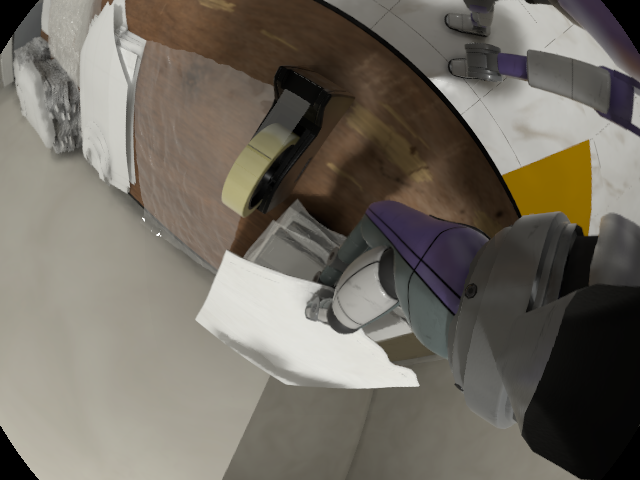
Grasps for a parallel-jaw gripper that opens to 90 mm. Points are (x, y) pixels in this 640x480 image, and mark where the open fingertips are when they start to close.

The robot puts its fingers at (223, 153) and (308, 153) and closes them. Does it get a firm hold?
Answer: Yes

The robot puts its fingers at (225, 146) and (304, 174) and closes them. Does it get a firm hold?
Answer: Yes

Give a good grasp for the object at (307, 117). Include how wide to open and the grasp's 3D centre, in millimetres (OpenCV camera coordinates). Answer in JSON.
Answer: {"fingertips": [[238, 119], [289, 194]], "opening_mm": 79, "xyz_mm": [-46, -69, 172]}

